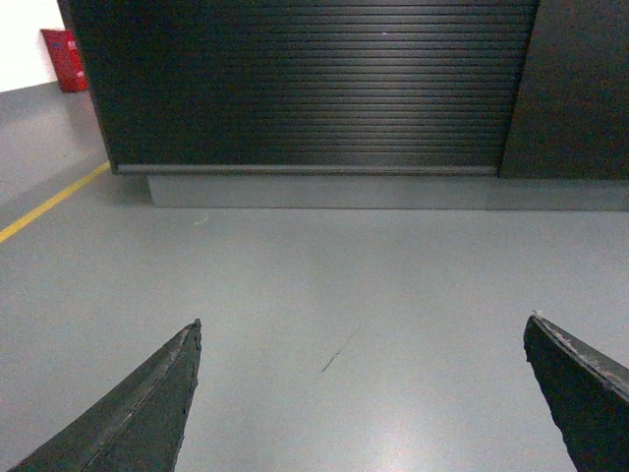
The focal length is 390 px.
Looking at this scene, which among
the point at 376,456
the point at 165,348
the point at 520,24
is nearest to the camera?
the point at 165,348

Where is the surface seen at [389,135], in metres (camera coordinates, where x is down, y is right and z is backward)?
(-0.358, 0.222, -1.304)

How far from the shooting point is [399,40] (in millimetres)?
1162

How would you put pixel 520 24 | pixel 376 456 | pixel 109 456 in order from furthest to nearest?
pixel 520 24 → pixel 376 456 → pixel 109 456

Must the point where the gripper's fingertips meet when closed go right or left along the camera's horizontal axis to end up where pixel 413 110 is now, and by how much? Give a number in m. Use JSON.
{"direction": "right", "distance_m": 0.281}

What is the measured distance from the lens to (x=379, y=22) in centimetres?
114.1

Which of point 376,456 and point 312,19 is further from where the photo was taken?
point 312,19

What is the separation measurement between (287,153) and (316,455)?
0.976m

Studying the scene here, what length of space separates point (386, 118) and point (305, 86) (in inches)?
11.10

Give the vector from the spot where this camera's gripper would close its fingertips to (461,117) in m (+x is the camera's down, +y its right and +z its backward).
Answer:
(-0.426, 0.435, -1.157)

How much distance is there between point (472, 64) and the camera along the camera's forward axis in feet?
3.869

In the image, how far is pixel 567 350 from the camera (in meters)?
0.083

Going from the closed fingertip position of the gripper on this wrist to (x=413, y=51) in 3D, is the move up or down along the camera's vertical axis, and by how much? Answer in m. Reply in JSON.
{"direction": "up", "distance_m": 0.597}

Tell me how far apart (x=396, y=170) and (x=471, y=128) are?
0.273 meters

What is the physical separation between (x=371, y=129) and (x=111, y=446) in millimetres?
1322

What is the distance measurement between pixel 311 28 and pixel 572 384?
128.5cm

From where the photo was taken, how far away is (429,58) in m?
1.180

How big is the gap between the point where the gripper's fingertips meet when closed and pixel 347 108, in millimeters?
1279

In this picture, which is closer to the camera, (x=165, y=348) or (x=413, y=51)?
(x=165, y=348)

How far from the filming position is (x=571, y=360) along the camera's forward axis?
0.264ft

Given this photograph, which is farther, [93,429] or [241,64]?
[241,64]

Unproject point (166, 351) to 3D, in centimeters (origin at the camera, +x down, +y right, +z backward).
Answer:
(2.4, -3.5, -8.7)

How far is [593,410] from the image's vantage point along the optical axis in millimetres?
75

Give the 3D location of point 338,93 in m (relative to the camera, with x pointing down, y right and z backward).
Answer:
(-0.483, 0.052, -1.272)

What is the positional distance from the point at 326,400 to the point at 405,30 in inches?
40.63

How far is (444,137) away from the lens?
50.86 inches

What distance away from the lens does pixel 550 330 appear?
9.0 cm
